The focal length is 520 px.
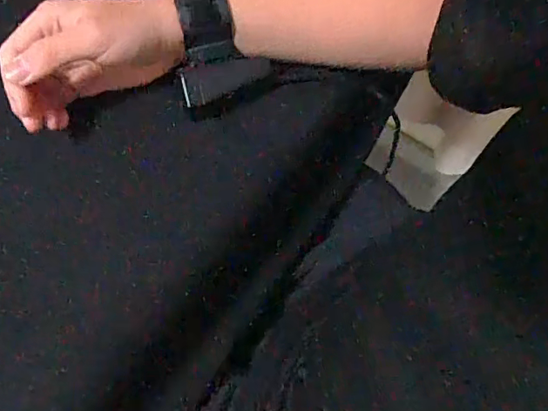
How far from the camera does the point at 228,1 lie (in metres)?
0.351

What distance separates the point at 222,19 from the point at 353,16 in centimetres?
10.5

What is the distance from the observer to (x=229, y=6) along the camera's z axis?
35.4cm

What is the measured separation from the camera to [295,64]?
0.397 meters

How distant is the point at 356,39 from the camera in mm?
400

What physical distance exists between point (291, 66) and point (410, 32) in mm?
96

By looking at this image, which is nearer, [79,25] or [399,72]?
[79,25]

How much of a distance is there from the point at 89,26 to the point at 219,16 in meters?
0.095

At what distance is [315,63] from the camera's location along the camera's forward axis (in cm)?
40.0

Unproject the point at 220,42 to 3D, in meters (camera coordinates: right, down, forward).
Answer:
(-0.039, -0.122, 0.365)

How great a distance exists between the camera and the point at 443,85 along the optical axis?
399 millimetres

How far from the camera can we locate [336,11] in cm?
38.9

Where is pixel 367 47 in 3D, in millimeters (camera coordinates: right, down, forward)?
(72, -128, 403)

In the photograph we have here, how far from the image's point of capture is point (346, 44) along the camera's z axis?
0.399 metres

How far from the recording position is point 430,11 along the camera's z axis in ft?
1.304

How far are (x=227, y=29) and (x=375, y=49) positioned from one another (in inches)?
4.72

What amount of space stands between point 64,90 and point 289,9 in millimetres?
178

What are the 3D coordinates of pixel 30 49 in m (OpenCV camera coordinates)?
(-0.148, -0.098, 0.293)

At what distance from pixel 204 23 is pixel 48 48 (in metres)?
0.110
